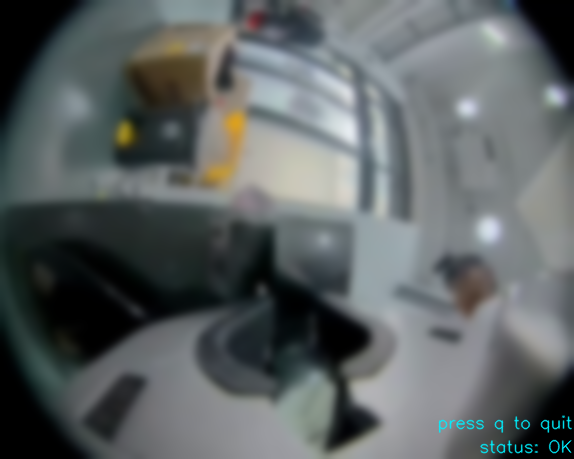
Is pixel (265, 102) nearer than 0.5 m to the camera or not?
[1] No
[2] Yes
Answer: 1
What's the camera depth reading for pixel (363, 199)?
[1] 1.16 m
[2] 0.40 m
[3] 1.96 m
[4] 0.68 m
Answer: 3
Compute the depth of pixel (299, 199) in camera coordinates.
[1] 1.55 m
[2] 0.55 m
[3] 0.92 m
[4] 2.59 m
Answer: 1
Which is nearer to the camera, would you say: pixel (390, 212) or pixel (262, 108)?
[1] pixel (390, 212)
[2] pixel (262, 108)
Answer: 2
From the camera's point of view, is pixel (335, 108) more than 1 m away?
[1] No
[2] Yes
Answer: 2
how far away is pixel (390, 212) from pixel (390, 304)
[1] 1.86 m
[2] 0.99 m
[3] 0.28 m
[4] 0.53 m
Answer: 1
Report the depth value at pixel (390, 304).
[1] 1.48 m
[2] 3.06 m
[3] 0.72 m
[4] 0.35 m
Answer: 1
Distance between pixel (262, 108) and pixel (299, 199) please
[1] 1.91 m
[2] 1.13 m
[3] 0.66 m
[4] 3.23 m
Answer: 2
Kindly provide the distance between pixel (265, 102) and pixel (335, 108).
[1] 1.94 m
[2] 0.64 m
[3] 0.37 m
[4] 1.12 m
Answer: 4
